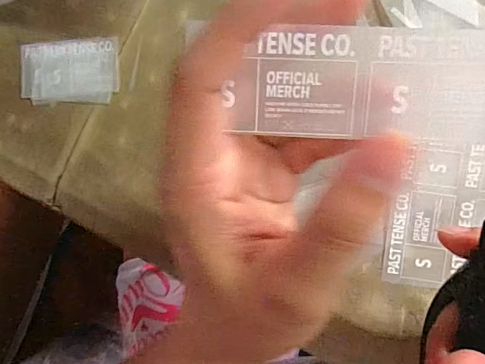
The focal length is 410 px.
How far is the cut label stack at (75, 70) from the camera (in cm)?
27.6
